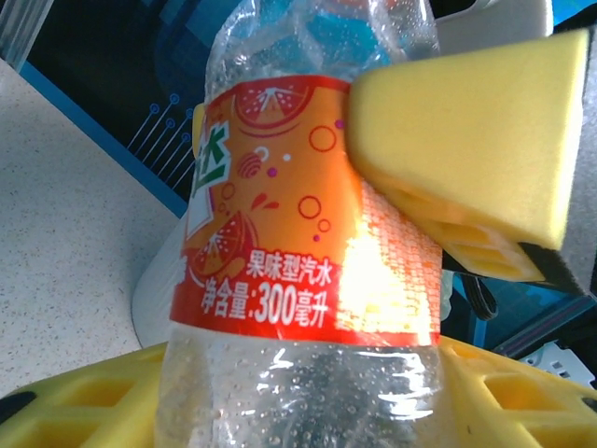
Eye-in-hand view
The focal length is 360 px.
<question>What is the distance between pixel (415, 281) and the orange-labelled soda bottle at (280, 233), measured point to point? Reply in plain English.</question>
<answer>Taking depth into account, pixel (415, 281) and the orange-labelled soda bottle at (280, 233) are 1.0 inches apart.</answer>
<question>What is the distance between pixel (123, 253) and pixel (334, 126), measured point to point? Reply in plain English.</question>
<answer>Taking depth into account, pixel (123, 253) and pixel (334, 126) are 19.1 inches apart.</answer>
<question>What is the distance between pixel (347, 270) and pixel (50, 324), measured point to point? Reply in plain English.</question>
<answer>Taking depth into account, pixel (347, 270) and pixel (50, 324) are 15.6 inches apart.</answer>
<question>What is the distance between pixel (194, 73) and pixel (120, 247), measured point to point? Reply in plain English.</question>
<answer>Taking depth into account, pixel (194, 73) and pixel (120, 247) are 12.3 inches apart.</answer>
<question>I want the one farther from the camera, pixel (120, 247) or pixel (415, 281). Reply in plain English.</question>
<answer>For pixel (120, 247) versus pixel (415, 281), the deeper object is pixel (120, 247).</answer>
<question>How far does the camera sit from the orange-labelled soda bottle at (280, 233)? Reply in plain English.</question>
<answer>The estimated depth of the orange-labelled soda bottle at (280, 233) from the camera is 2.3 inches.</answer>
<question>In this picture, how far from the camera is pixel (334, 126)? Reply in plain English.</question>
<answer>By my estimate, pixel (334, 126) is 2.4 inches from the camera.</answer>
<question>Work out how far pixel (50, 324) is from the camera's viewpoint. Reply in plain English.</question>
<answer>Along the camera's viewing axis, pixel (50, 324) is 13.9 inches out.</answer>
